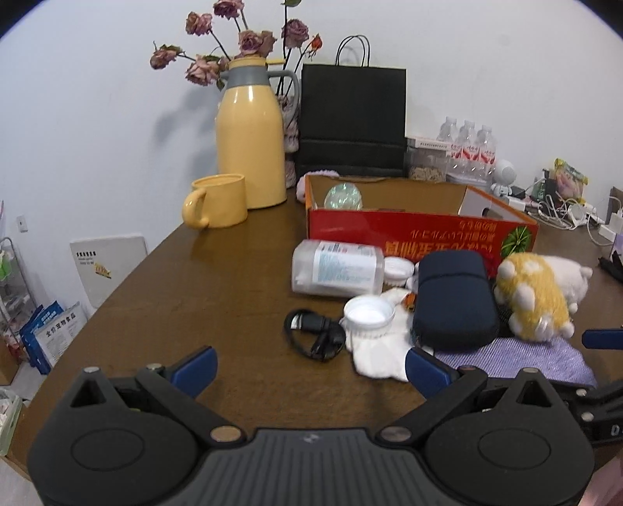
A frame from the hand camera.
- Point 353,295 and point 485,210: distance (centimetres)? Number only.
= 35.3
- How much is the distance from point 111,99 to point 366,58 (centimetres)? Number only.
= 79.3
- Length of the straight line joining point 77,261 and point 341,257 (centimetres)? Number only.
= 120.4
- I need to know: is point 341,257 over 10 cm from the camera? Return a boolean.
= true
